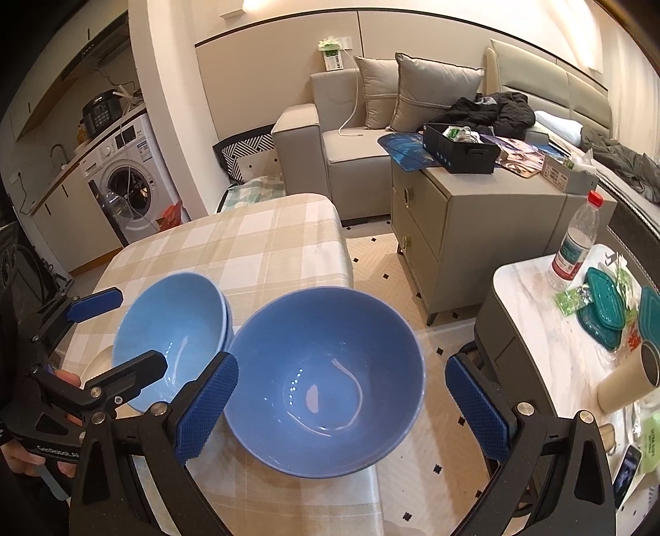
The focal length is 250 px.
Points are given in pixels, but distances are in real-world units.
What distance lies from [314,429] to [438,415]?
0.528 m

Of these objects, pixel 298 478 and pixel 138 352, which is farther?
pixel 138 352

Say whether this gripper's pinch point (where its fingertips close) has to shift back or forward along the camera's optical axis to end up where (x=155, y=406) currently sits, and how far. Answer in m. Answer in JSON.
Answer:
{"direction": "back", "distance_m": 0.068}

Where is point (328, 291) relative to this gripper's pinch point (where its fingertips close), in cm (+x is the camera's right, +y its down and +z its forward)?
(-1.4, -3.0, 11.4)

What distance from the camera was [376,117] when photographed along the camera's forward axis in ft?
3.845

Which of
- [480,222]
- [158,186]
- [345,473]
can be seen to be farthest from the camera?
[158,186]

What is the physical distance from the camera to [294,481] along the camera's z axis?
194 millimetres

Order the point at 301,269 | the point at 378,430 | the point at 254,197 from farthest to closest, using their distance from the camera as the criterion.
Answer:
1. the point at 254,197
2. the point at 301,269
3. the point at 378,430

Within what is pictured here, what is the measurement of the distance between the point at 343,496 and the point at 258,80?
1868 millimetres

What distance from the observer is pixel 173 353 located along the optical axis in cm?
27.5

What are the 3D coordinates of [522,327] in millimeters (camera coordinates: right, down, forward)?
(321, 77, 363)

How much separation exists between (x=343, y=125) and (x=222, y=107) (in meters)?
0.852

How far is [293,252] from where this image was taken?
0.423 metres

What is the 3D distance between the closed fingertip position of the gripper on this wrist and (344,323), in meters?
0.120

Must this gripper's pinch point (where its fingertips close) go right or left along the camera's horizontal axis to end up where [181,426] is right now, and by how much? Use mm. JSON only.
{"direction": "left", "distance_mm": 52}

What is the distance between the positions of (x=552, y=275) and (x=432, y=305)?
1.141ft

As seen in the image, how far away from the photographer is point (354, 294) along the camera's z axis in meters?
0.236

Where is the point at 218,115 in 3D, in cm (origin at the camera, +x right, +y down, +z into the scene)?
(-84.1, -114.9, 127.8)

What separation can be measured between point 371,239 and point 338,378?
0.932 m

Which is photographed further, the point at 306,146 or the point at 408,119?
the point at 408,119

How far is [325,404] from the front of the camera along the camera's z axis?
0.232 metres

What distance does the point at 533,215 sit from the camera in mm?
456

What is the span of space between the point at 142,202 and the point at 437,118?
1658mm

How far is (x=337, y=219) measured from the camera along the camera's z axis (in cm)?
48.9

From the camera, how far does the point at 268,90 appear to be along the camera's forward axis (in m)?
1.214

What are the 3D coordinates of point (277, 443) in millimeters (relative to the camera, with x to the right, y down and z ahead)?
(-54, 132, 175)
